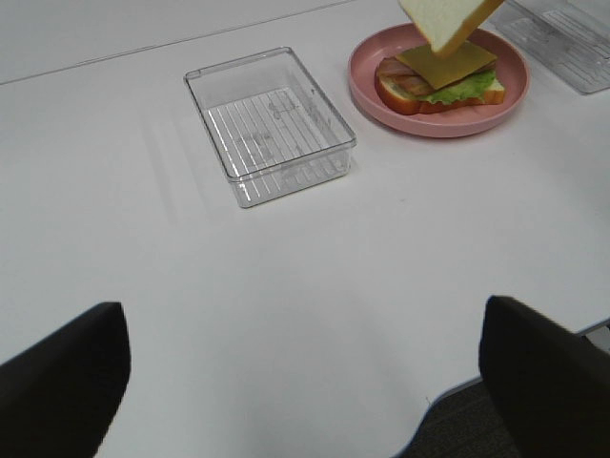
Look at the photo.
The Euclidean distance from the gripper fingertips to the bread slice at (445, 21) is 44 centimetres.
